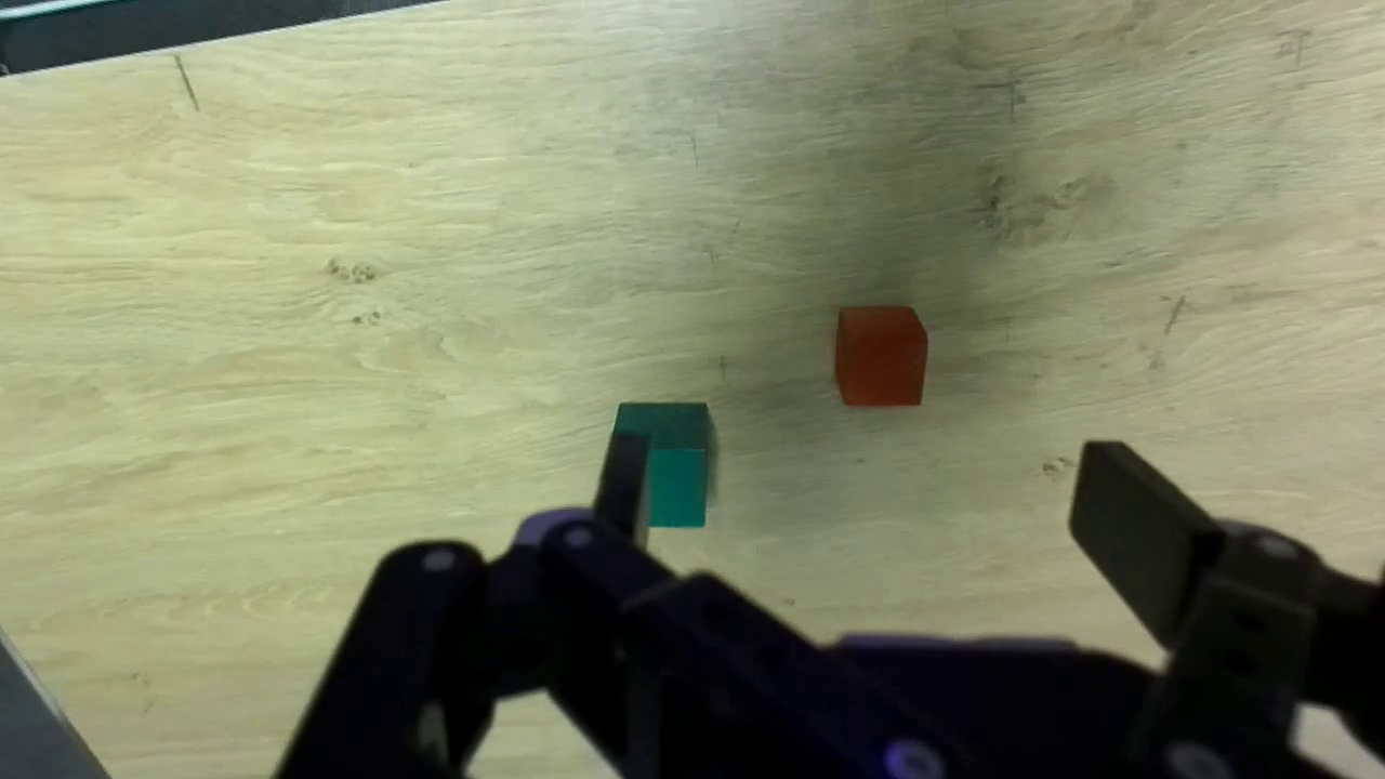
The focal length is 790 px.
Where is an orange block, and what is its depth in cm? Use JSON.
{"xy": [881, 356], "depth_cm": 40.1}
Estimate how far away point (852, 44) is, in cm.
36.4
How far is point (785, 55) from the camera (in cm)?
36.6
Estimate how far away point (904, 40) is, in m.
0.363
